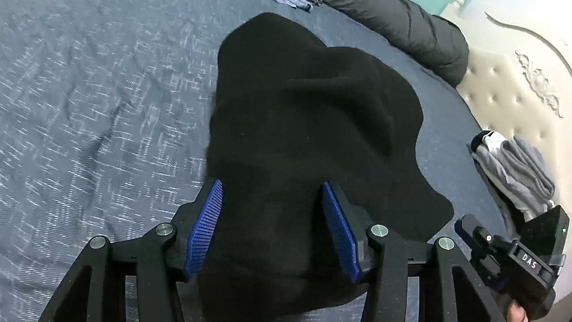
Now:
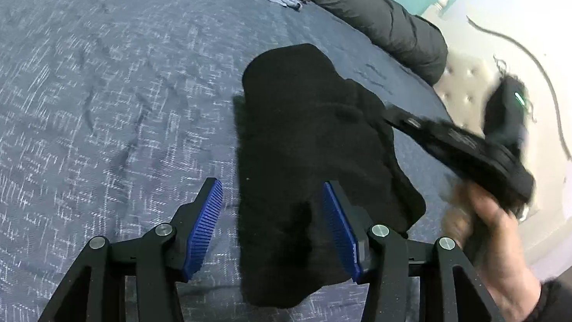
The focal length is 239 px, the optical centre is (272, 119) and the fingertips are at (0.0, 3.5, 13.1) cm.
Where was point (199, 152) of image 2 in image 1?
[176, 147]
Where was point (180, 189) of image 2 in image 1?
[150, 185]
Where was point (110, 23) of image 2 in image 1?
[102, 23]
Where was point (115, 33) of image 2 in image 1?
[106, 31]
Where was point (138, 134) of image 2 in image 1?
[113, 125]
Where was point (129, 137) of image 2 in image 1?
[103, 128]
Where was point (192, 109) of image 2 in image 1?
[175, 103]
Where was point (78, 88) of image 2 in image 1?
[63, 82]
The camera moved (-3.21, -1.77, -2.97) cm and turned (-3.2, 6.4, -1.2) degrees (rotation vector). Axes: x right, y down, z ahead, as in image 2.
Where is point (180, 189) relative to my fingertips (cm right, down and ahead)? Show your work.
Match in image 1: (150, 185)
Lens distortion: too large to triangulate
Depth by eye ≈ 16.9 cm
Right of the camera ≈ -7.1 cm
Down from the camera ≈ 5.4 cm
From the fingertips = (right, down, depth) - fingertips = (-7.1, 5.4, 16.9) - (0.0, 3.5, 13.1) = (-7.1, 1.9, 3.8) cm
Between the fingers? no
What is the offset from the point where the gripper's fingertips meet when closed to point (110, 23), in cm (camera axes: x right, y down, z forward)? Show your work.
Match in image 1: (102, 23)
Lens distortion: too large to triangulate
Depth by eye ≈ 21.1 cm
Right of the camera ≈ -18.5 cm
Down from the camera ≈ -10.9 cm
From the fingertips = (right, down, depth) - fingertips = (-18.5, -10.9, 21.1) - (0.0, 3.5, 13.1) = (-18.5, -14.4, 8.0) cm
Between the fingers? no
